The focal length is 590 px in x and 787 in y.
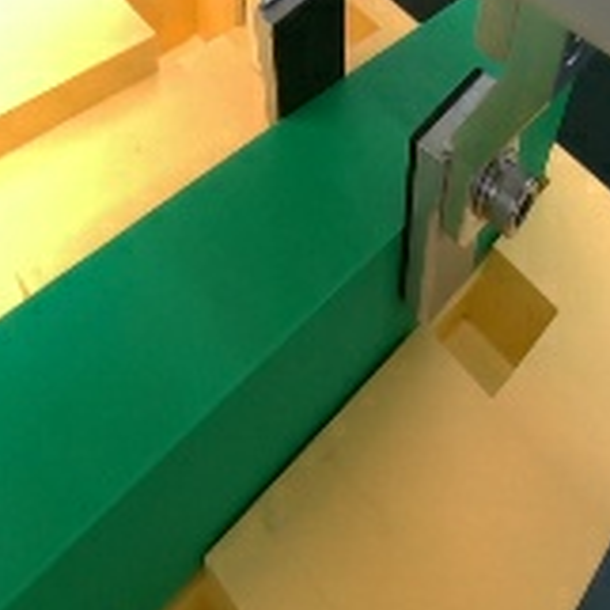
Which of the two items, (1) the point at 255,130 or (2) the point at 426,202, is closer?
(2) the point at 426,202

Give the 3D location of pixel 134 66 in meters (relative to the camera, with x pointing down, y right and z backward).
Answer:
(-0.057, -0.055, -0.195)

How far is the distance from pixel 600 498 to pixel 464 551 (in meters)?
0.04

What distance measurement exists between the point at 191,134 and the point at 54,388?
0.343 feet

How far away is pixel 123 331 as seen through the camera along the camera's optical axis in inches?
4.10

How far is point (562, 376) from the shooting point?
0.483 ft

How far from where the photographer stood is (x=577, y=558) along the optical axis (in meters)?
0.12

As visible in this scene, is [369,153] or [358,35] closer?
[369,153]

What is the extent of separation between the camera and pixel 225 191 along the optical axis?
0.12 m

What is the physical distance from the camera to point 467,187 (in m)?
0.11

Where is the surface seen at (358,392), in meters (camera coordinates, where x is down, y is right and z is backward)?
(0.016, 0.013, -0.139)

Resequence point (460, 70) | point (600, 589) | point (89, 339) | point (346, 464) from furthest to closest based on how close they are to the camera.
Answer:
1. point (600, 589)
2. point (460, 70)
3. point (346, 464)
4. point (89, 339)

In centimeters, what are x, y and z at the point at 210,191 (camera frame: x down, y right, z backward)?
(-1.8, -1.9, -12.5)

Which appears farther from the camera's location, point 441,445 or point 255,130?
point 255,130

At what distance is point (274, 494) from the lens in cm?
12.5

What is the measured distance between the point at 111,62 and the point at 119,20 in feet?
0.05

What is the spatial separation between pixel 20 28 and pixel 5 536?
0.14 m

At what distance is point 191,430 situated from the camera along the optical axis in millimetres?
95

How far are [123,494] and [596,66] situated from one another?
0.758 ft

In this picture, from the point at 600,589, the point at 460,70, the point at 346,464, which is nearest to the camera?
the point at 346,464

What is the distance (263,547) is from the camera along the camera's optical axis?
119 millimetres

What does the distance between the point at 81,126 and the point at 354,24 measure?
99mm

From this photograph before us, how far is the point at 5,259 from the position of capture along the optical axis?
158 millimetres
